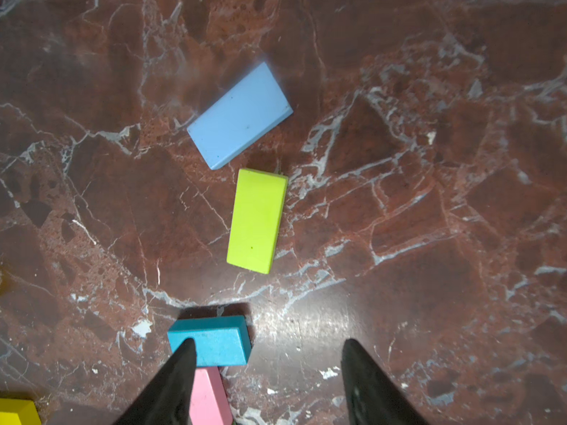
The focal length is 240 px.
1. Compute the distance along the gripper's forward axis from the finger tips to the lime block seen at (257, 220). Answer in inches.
The lime block seen at (257, 220) is 2.9 in ahead.
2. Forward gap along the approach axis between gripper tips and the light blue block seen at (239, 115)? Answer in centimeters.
Estimated 9.0 cm.
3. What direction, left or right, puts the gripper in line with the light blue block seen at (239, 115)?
Left, that's it.
